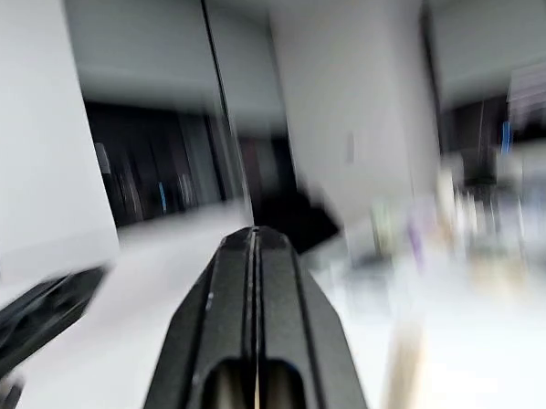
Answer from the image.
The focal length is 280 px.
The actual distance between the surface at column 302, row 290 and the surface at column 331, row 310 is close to 8 mm.
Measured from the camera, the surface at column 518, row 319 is 524 mm away.
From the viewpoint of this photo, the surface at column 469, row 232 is 1041 mm away.
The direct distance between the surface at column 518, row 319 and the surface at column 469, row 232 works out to 589 mm.
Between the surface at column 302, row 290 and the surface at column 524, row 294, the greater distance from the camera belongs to the surface at column 524, row 294.
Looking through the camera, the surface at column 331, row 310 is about 63 mm away.
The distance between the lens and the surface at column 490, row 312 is 563 mm.
